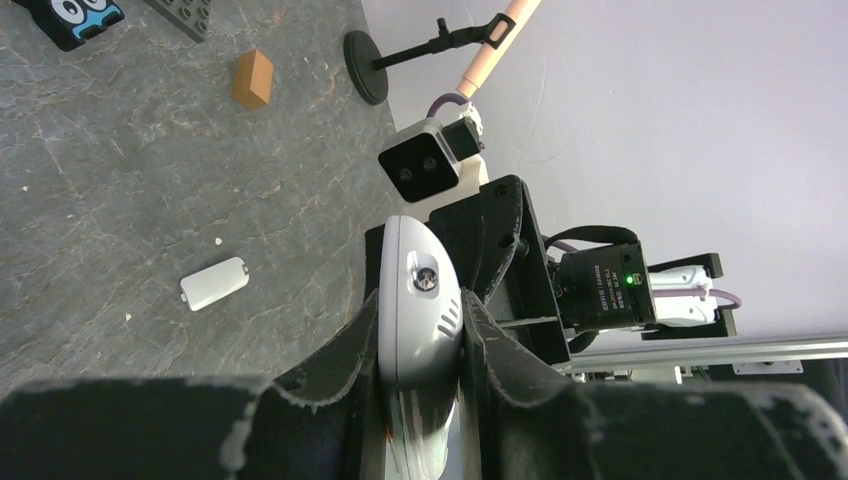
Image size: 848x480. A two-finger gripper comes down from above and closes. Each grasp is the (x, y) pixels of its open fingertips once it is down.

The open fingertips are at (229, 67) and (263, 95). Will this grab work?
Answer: Yes

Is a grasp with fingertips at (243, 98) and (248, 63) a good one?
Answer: No

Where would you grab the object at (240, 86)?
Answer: [[239, 43], [247, 117]]

